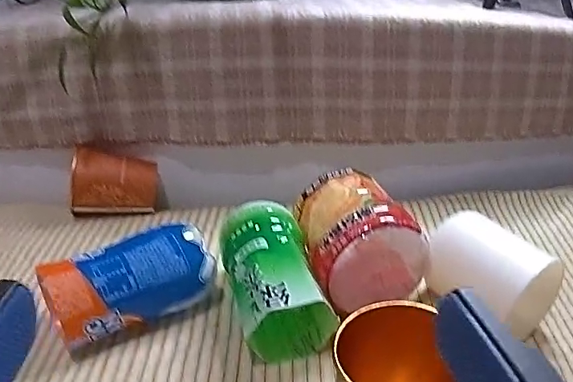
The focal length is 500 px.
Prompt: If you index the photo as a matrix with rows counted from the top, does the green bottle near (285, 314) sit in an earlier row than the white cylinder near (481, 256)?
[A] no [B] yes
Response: A

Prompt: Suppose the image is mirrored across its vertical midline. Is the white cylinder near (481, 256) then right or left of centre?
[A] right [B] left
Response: B

